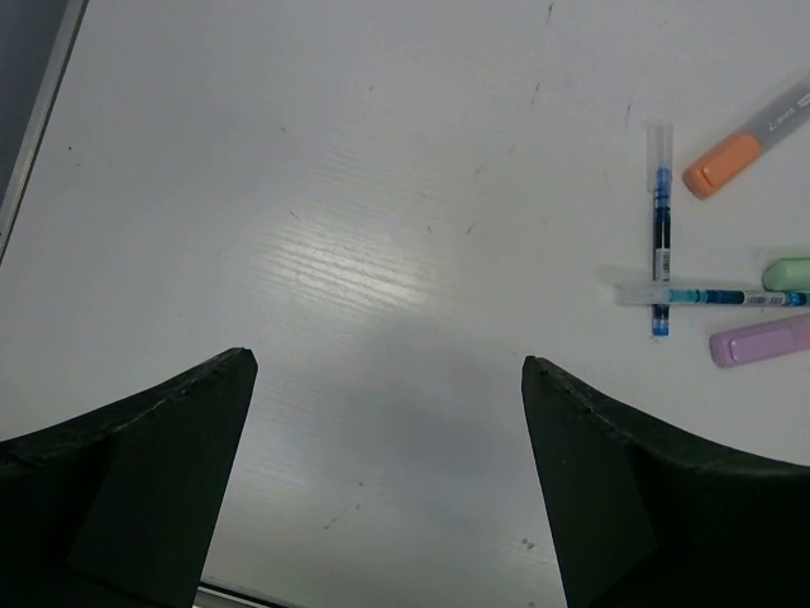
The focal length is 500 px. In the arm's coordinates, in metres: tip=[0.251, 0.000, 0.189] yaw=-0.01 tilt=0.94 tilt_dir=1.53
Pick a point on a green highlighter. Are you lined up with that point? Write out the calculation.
Green highlighter: pixel (786, 275)
Going straight down, the gripper lands at: (384, 350)
Gap right in the image ≈ 0.260 m
Gap up in the image ≈ 0.052 m
Image right, in the arm's axes = (cos(yaw), sin(yaw)) = (cos(-0.01), sin(-0.01)) = (1.000, -0.010)
Image up, in the arm's axes = (-sin(yaw), cos(yaw)) = (0.010, 1.000)
Move = gap right × image right + gap up × image up = 0.260 × (1.000, -0.010) + 0.052 × (0.010, 1.000) = (0.261, 0.049) m
Target = tip + move = (0.251, 0.000) + (0.261, 0.049) = (0.512, 0.049) m
Length of the move = √(0.261² + 0.049²) = 0.266 m
Lined up (within 0.02 m)? 0.266 ≥ 0.02, so no
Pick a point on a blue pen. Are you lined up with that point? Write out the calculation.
Blue pen: pixel (660, 133)
Going straight down, the gripper lands at: (384, 350)
Gap right in the image ≈ 0.184 m
Gap up in the image ≈ 0.148 m
Image right, in the arm's axes = (cos(yaw), sin(yaw)) = (cos(-0.01), sin(-0.01)) = (1.000, -0.010)
Image up, in the arm's axes = (-sin(yaw), cos(yaw)) = (0.010, 1.000)
Move = gap right × image right + gap up × image up = 0.184 × (1.000, -0.010) + 0.148 × (0.010, 1.000) = (0.185, 0.146) m
Target = tip + move = (0.251, 0.000) + (0.185, 0.146) = (0.436, 0.146) m
Length of the move = √(0.185² + 0.146²) = 0.236 m
Lined up (within 0.02 m)? 0.236 ≥ 0.02, so no
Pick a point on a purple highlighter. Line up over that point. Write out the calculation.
Purple highlighter: pixel (766, 341)
Going straight down, the gripper lands at: (384, 350)
Gap right in the image ≈ 0.248 m
Gap up in the image ≈ 0.008 m
Image right, in the arm's axes = (cos(yaw), sin(yaw)) = (cos(-0.01), sin(-0.01)) = (1.000, -0.010)
Image up, in the arm's axes = (-sin(yaw), cos(yaw)) = (0.010, 1.000)
Move = gap right × image right + gap up × image up = 0.248 × (1.000, -0.010) + 0.008 × (0.010, 1.000) = (0.248, 0.006) m
Target = tip + move = (0.251, 0.000) + (0.248, 0.006) = (0.499, 0.006) m
Length of the move = √(0.248² + 0.006²) = 0.248 m
Lined up to begin with (within 0.02 m)? 0.248 ≥ 0.02, so no
